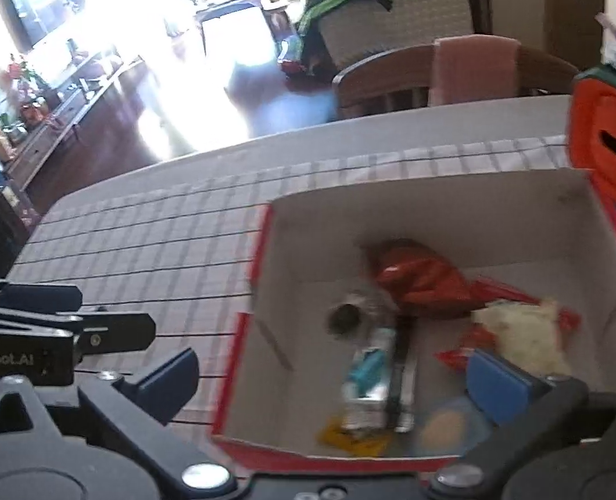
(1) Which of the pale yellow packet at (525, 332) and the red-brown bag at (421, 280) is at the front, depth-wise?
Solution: The pale yellow packet is closer to the camera.
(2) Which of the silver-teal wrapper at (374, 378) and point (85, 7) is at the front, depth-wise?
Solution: The silver-teal wrapper at (374, 378) is closer to the camera.
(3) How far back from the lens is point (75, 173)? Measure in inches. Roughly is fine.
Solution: 106 inches or so.
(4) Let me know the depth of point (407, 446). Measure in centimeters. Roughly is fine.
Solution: Roughly 28 centimeters.
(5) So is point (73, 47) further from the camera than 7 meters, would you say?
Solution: no
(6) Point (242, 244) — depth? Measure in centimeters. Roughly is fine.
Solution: Maybe 50 centimeters.
